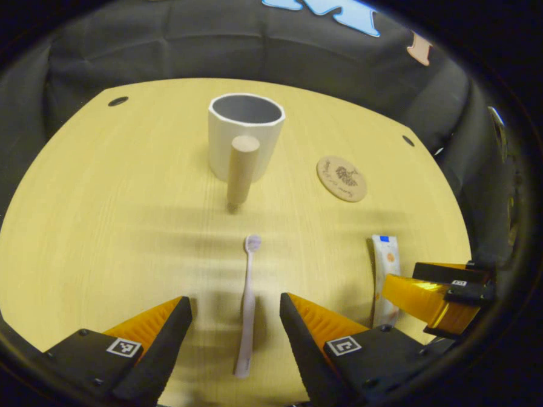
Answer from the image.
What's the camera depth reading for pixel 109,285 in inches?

I'd say 5.0 in.

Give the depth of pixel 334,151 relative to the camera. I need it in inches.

It's 13.0 in away.

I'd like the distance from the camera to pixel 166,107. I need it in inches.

Approximately 12.0 in.

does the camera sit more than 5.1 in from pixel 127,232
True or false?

true

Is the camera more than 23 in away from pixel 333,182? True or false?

false

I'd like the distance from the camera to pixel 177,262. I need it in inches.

Depth: 6.5 in.

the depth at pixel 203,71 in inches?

Approximately 18.5 in.

